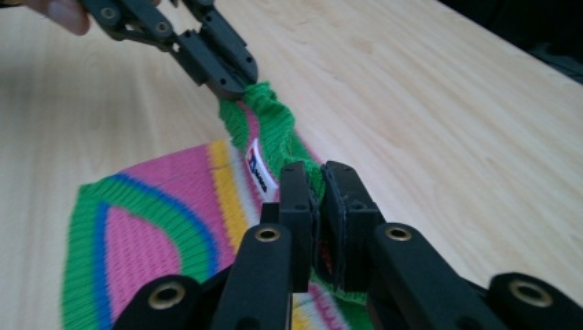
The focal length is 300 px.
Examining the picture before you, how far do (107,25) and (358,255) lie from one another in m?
0.15

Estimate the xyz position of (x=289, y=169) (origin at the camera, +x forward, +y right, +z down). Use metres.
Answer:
(0.105, -0.001, 0.002)

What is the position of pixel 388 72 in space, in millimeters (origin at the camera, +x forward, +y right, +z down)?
(325, 106, -101)

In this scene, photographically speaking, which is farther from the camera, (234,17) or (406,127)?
(234,17)

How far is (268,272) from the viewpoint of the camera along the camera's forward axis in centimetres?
5.7

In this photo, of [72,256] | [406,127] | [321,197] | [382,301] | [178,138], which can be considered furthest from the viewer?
[406,127]

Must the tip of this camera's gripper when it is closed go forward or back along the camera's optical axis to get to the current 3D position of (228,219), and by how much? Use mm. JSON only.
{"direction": "forward", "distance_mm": 85}

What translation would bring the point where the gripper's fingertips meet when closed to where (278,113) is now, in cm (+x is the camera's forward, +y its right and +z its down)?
(5.0, -1.6, -3.4)

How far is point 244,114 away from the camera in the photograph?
17.1 cm

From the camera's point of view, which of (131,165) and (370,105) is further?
(370,105)

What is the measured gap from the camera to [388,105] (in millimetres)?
288

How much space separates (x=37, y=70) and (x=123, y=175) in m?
0.19

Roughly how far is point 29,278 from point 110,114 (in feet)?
0.47

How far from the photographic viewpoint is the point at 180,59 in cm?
15.6

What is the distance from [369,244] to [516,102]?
1.059 feet

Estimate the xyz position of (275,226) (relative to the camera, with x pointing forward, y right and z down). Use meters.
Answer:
(0.071, -0.004, 0.015)

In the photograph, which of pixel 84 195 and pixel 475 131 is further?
pixel 475 131

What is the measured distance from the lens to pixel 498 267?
19.0 cm

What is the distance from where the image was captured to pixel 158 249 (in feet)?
0.60

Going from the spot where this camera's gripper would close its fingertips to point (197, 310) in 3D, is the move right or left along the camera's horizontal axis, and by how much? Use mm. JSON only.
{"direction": "left", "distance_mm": 26}

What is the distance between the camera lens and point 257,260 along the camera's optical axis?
0.06m

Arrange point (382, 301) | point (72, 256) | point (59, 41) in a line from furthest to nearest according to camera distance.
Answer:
point (59, 41) → point (72, 256) → point (382, 301)

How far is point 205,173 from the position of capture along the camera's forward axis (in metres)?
0.22

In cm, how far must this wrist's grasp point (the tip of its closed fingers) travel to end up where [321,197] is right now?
1.4

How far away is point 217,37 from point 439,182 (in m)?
0.19

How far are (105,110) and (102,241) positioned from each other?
13.3 centimetres

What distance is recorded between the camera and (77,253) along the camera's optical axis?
18.2cm
